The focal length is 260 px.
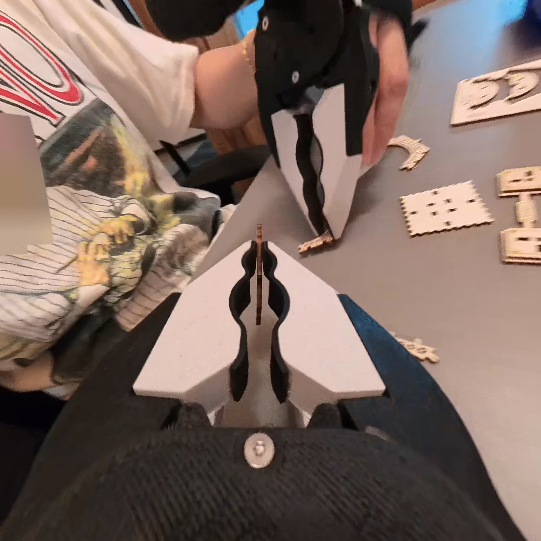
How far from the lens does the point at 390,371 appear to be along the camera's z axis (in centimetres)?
7.0

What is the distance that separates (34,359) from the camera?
254mm

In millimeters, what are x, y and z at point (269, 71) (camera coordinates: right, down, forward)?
(-2, -142, 185)

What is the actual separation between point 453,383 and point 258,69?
0.232 metres

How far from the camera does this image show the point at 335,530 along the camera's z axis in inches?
1.64

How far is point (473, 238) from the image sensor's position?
178 mm

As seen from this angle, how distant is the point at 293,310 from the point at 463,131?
27.2 centimetres

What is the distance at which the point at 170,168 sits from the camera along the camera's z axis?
1.951 metres

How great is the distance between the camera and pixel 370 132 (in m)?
0.191

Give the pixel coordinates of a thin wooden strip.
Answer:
(258,272)

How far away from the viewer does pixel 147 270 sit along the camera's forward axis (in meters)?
0.273

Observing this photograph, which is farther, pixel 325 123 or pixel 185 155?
pixel 185 155

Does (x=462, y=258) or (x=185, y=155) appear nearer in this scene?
(x=462, y=258)

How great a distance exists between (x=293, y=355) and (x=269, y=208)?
24.4 cm

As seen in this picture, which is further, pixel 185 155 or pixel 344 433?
pixel 185 155

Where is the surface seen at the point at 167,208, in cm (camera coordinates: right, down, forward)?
(-13.2, -7.9, 32.5)

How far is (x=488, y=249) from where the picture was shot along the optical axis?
16.9 cm

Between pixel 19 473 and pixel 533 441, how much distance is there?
381 mm
